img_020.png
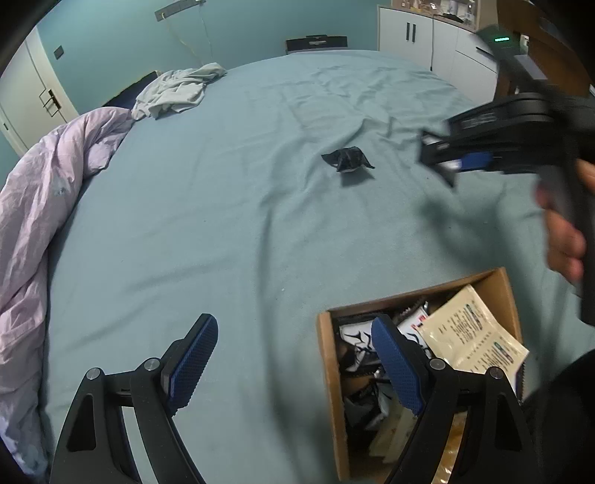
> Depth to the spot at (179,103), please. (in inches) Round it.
18 in
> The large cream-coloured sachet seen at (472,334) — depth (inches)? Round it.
5 in
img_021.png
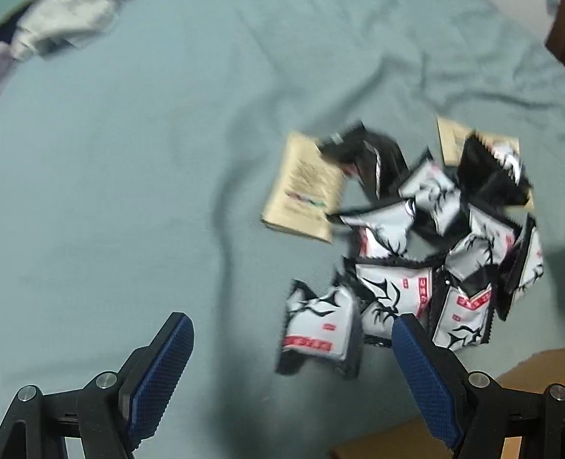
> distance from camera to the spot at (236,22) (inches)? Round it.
13 in
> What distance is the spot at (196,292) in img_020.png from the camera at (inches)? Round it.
9 in
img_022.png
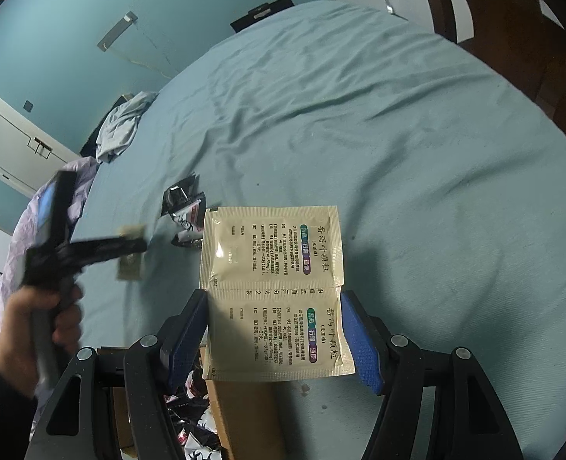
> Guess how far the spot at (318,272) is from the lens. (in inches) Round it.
5 in
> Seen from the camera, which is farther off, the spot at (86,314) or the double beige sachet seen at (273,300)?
the spot at (86,314)
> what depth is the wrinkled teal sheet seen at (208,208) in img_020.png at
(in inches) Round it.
12 in
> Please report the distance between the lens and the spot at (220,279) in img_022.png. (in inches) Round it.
4 in
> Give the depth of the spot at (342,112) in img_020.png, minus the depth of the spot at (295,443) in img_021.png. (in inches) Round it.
9 in
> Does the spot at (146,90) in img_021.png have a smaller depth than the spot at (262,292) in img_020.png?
no
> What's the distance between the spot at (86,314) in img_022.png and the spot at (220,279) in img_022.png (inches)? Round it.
19 in
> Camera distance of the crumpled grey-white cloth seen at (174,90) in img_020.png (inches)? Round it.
19 in
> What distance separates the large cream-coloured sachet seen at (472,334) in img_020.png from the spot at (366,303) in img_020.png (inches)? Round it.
4 in
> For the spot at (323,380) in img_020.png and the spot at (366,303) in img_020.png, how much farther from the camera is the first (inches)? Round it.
2 in
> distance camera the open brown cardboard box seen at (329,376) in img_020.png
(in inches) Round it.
5 in
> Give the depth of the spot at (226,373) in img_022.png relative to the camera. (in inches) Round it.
4 in
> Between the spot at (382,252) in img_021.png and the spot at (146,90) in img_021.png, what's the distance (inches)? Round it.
11 in
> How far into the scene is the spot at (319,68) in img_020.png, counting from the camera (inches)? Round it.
20 in
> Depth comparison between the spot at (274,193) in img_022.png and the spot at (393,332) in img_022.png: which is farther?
the spot at (274,193) in img_022.png
